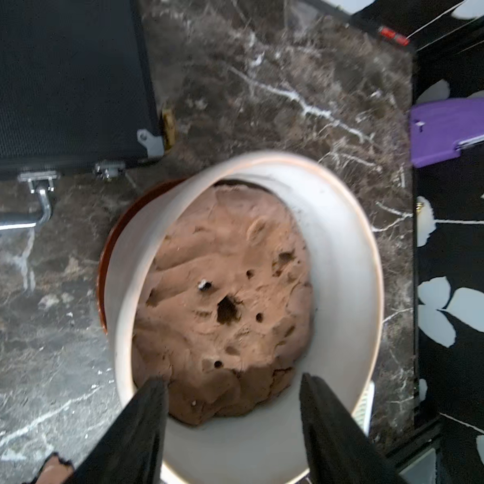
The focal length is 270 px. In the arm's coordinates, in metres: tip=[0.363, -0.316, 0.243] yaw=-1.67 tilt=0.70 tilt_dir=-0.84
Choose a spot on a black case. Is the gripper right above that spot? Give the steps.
Black case: pixel (15, 83)
Spot straight below the gripper: (155, 314)
Offset right in the image ≈ -0.089 m
Offset up in the image ≈ 0.158 m
Image right, in the arm's axes = (cos(yaw), sin(yaw)) = (cos(-1.67), sin(-1.67)) = (-0.099, -0.995)
Image up, in the arm's axes = (-sin(yaw), cos(yaw)) = (0.995, -0.099)
Move = offset right * image right + offset up * image up = -0.089 * (-0.099, -0.995) + 0.158 * (0.995, -0.099) = (0.166, 0.073) m
New position = tip + move = (0.363, -0.316) + (0.166, 0.073) = (0.529, -0.243) m
Distance to move = sqrt(0.166^2 + 0.073^2) = 0.181 m
Lined up (within 0.02 m)? 0.181 >= 0.02, so no
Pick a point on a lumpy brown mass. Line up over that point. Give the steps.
Lumpy brown mass: pixel (222, 316)
Spot straight below the gripper: (155, 314)
Offset right in the image ≈ 0.055 m
Offset up in the image ≈ -0.010 m
Image right, in the arm's axes = (cos(yaw), sin(yaw)) = (cos(-1.67), sin(-1.67)) = (-0.099, -0.995)
Image up, in the arm's axes = (-sin(yaw), cos(yaw)) = (0.995, -0.099)
Move = offset right * image right + offset up * image up = 0.055 * (-0.099, -0.995) + (-0.010) * (0.995, -0.099) = (-0.015, -0.054) m
New position = tip + move = (0.363, -0.316) + (-0.015, -0.054) = (0.348, -0.370) m
Distance to move = sqrt((-0.015)^2 + (-0.054)^2) = 0.056 m
Lined up to begin with (within 0.02 m)? 0.056 >= 0.02, so no
